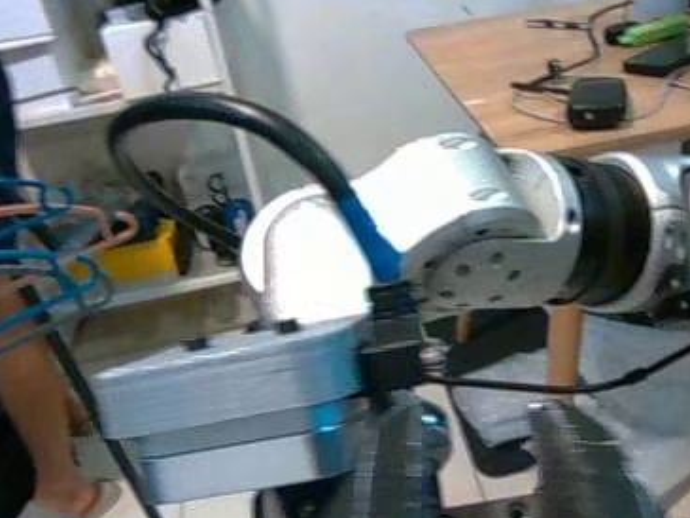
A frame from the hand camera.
Q: Could you figure out which of the spot at pixel <420, 483> and the spot at pixel <205, 483> is farther away? Format: JSON
A: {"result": "spot at pixel <205, 483>"}
Q: Could you figure out which of the spot at pixel <624, 121> and the spot at pixel <528, 239> is farther away? Format: JSON
A: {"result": "spot at pixel <624, 121>"}
Q: Could you figure out which of the spot at pixel <261, 413> and the spot at pixel <271, 263> is farther away? Format: JSON
A: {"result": "spot at pixel <271, 263>"}
Q: How far does the spot at pixel <484, 78> lie from the point of view of this shot? In centimeters, please. Format: JSON
A: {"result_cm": 104.0}
Q: If you stretched a string from the spot at pixel <205, 483> straight to the spot at pixel <420, 483>, how long would it be? In centimeters, please. Format: JSON
A: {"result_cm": 8.0}
